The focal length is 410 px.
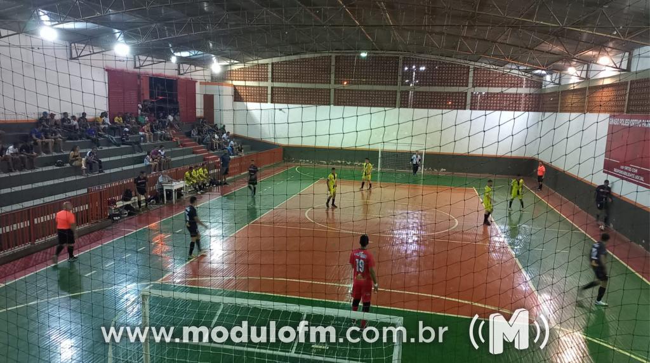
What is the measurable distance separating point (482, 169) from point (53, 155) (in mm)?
21931

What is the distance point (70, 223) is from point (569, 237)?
13337 mm

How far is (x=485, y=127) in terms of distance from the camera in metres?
24.5

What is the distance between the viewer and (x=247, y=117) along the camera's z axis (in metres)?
27.8

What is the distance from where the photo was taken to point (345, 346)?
622 centimetres

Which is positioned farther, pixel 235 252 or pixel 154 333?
pixel 235 252

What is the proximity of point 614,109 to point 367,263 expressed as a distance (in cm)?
1287

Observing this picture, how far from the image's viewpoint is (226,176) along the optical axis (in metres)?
19.5

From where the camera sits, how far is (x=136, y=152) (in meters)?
18.3

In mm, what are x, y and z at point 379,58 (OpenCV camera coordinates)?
(3349, -7492, 25031)

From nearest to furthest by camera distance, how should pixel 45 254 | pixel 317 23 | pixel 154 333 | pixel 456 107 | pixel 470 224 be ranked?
pixel 154 333 → pixel 45 254 → pixel 470 224 → pixel 317 23 → pixel 456 107

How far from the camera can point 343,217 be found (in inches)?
549

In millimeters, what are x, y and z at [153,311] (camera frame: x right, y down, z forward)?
(-2977, 2259, 7141)

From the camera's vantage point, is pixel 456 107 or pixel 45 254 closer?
pixel 45 254

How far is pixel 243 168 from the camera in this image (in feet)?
71.7

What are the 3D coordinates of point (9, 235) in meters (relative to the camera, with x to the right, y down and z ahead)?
(-7.24, 1.24, 9.41)

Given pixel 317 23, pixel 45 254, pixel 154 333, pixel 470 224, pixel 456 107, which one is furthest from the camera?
pixel 456 107

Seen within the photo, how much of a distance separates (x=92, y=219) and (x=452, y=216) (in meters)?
11.7

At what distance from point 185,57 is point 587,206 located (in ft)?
65.5

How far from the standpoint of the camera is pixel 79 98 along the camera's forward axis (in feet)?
61.8

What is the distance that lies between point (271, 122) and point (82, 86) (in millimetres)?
11848

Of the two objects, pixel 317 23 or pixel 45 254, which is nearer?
pixel 45 254

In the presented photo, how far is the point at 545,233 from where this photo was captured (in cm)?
1264
